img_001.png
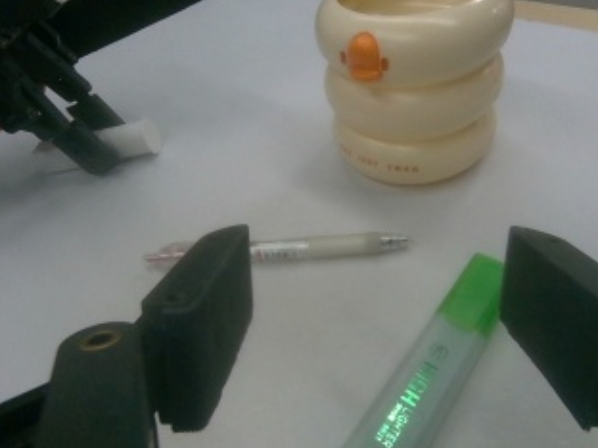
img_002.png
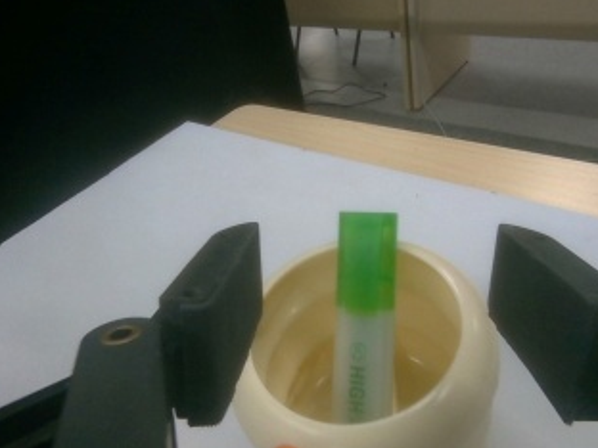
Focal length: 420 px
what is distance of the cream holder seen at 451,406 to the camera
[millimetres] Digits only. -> 124
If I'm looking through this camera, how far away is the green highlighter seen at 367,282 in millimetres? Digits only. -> 162
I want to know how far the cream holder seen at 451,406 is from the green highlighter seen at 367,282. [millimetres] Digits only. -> 55
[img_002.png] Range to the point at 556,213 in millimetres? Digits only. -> 295
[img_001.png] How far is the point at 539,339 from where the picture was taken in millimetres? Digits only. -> 82
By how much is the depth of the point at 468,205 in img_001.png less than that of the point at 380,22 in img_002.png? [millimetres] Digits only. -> 1481
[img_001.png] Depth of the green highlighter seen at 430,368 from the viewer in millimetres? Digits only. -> 160
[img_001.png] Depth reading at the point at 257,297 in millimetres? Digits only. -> 217
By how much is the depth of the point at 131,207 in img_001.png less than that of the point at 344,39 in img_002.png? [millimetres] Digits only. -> 2402
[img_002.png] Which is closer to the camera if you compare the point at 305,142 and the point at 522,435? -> point at 522,435
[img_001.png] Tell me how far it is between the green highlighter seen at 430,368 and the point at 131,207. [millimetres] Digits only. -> 218
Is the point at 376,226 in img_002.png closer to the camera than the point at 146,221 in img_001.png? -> yes
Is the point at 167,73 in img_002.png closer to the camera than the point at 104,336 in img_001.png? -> no
